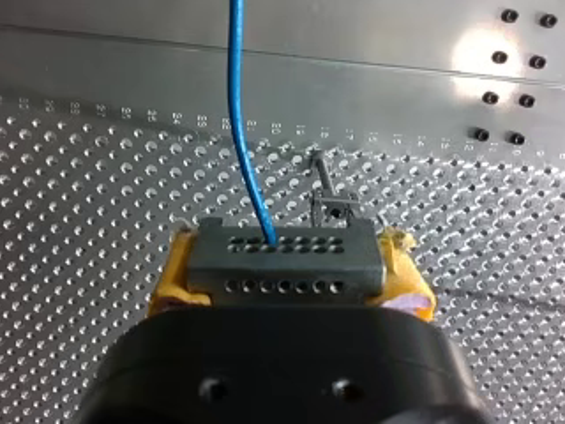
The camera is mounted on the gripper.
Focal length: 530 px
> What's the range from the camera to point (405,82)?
418 millimeters.
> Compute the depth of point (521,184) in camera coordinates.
450 millimeters.
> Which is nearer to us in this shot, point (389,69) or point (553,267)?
Point (389,69).
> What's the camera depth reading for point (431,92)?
421 millimeters.
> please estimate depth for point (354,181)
447 millimeters.
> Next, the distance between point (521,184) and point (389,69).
153 millimeters.
